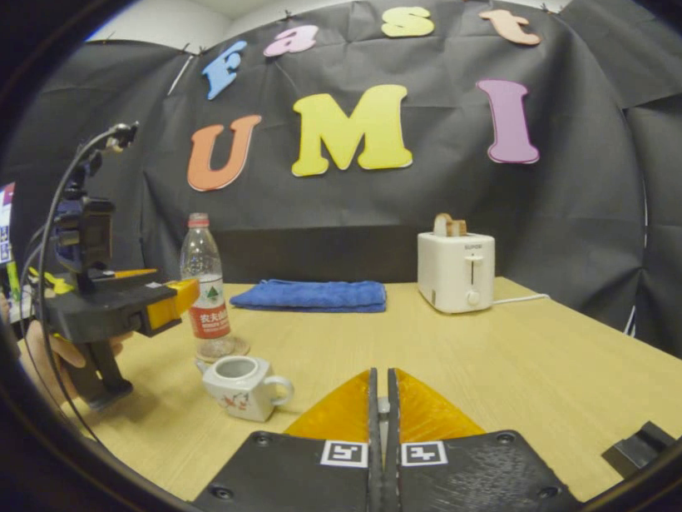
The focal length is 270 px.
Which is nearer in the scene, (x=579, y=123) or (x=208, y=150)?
(x=579, y=123)

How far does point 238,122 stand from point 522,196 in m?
1.049

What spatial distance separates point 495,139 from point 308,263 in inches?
28.45

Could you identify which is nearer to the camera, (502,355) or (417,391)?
(417,391)

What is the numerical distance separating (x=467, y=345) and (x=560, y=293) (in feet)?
1.793

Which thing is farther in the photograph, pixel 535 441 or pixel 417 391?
pixel 535 441

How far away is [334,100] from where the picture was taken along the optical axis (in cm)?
79.7

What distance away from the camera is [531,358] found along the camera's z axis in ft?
0.930

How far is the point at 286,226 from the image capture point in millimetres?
874

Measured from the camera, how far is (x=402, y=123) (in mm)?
737

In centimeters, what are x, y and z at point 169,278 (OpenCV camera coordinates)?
(-74.7, 9.3, 100.7)

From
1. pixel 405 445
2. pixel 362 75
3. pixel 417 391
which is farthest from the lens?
pixel 362 75

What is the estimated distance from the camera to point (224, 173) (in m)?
0.927

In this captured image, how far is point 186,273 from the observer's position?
33.4cm

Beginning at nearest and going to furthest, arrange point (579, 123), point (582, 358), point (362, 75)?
1. point (582, 358)
2. point (579, 123)
3. point (362, 75)

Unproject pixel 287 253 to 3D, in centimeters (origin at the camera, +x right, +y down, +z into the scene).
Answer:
(-17.5, -1.1, 88.1)

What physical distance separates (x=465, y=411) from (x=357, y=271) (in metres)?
0.638

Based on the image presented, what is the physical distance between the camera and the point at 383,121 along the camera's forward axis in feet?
2.472

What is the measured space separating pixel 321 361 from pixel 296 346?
0.069 meters

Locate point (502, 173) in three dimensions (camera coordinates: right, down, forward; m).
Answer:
(0.456, -0.282, 0.661)

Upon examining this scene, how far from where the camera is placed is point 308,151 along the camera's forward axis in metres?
0.839

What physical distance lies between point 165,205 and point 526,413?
1306mm

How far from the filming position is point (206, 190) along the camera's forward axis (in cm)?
94.0
